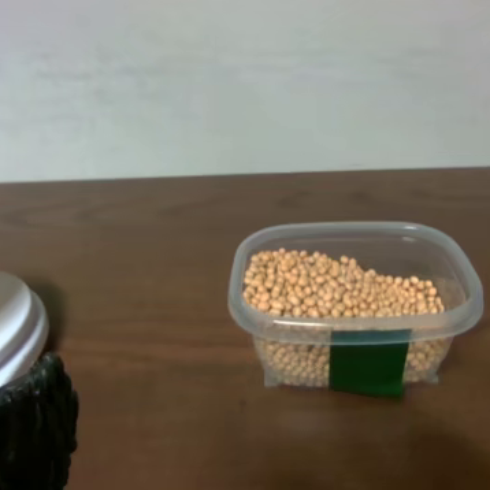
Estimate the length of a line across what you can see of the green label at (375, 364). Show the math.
Real size ≈ 4.4 cm
Opposite edges: (330, 364), (404, 364)
Apparent size = 404 - 330 = 74 px
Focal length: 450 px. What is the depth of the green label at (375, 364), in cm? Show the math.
Depth = focal length × real size / apparent size = 450 × 4.4 / 74 = 26.8 cm
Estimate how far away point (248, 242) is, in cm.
32.4
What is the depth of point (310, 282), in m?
0.295
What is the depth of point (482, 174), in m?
0.589
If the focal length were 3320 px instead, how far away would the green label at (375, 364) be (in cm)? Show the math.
Depth = focal length × real size / apparent size = 3320 × 4.4 / 74 = 197.4 cm
